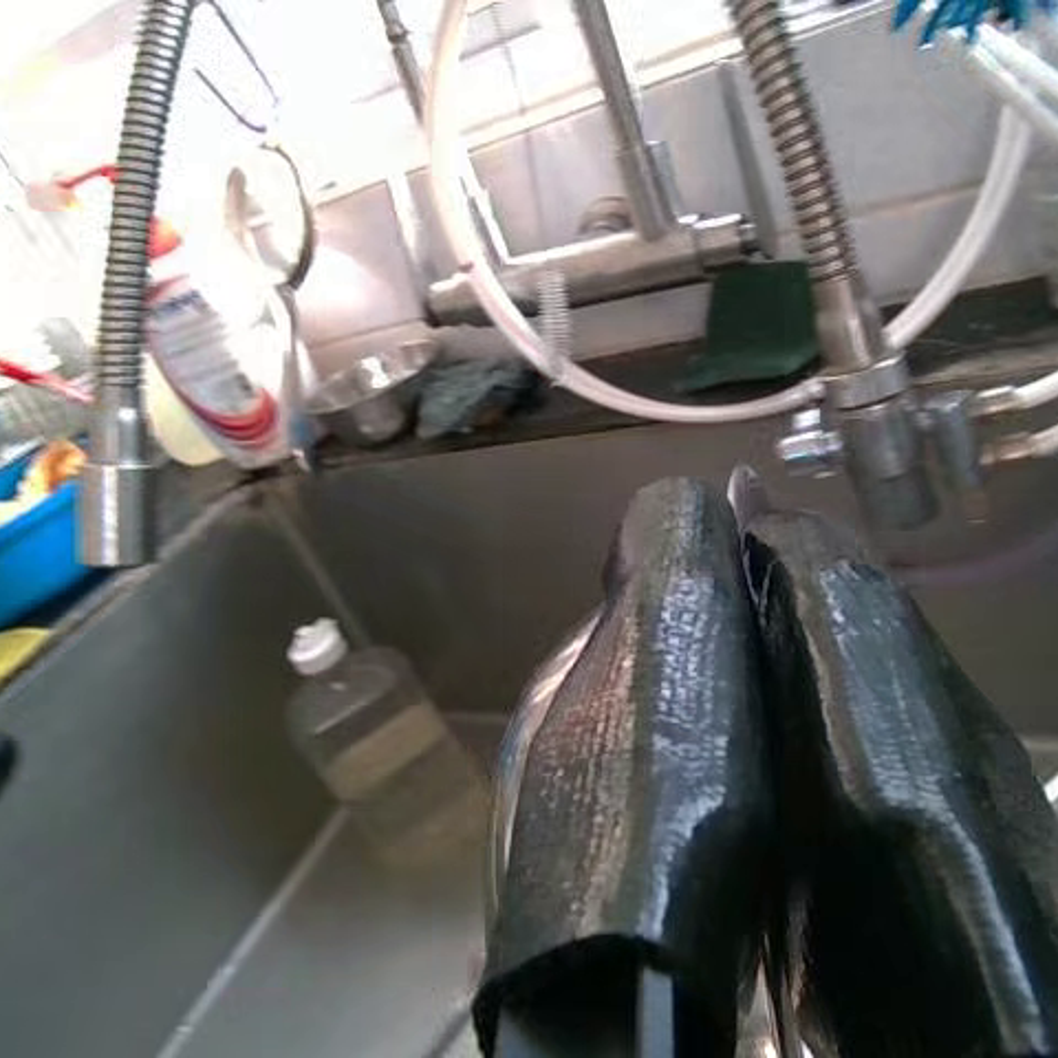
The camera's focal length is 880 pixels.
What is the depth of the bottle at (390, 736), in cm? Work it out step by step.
Physical span ≈ 7.6 cm
Edge pixels: (324, 780), (433, 708)
Span in the image = sqrt((433 - 324)^2 + (780 - 708)^2) = 131 px
Depth = focal length * physical span / span in the image = 880 * 7.6 / 131 = 51.1 cm
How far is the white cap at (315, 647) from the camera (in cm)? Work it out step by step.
Physical span ≈ 3.1 cm
Edge pixels: (291, 660), (342, 634)
Span in the image = sqrt((342 - 291)^2 + (660 - 634)^2) = 57 px
Depth = focal length * physical span / span in the image = 880 * 3.1 / 57 = 47.9 cm
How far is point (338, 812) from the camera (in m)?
0.60
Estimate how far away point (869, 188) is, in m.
0.38
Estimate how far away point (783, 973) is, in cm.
6.6
